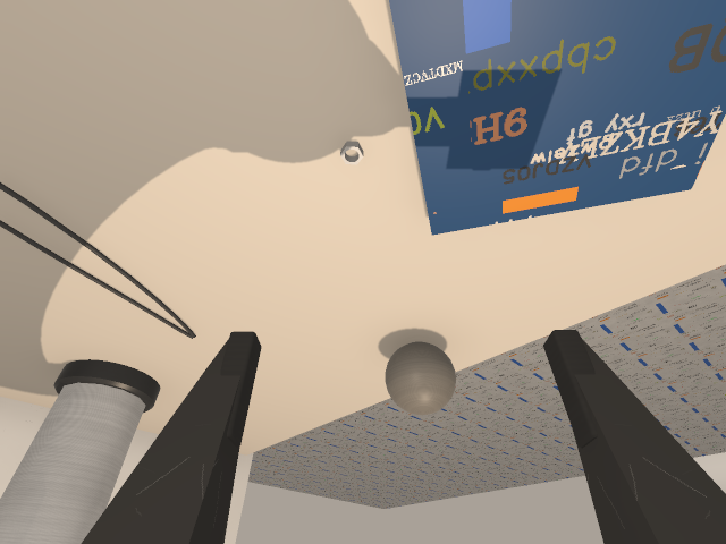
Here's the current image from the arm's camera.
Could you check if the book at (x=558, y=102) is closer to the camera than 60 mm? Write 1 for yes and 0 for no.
0
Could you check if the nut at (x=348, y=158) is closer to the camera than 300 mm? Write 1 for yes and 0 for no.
1
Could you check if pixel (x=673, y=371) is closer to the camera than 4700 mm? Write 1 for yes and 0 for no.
1
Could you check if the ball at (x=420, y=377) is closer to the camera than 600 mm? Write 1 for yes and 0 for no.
1
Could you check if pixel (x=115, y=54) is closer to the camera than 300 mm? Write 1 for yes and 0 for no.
1
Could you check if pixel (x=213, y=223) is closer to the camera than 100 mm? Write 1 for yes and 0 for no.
0
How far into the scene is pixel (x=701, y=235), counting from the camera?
219 mm.
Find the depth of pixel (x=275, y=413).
446 mm.
